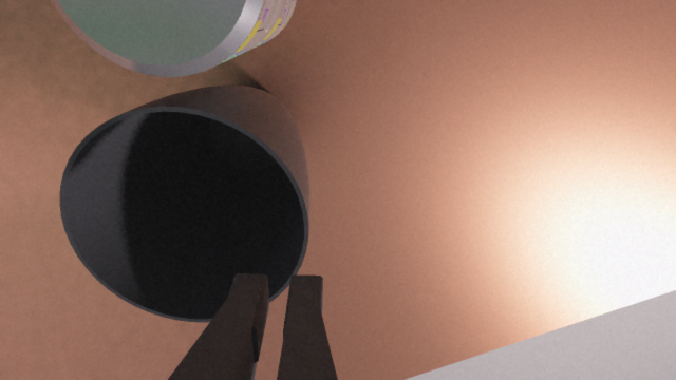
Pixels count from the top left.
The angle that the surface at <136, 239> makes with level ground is 87 deg.
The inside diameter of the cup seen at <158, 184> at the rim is 8 cm.
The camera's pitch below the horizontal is 66 deg.
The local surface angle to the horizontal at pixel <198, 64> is 45 deg.
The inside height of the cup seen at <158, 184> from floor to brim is 12 cm.
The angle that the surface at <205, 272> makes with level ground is 87 deg.
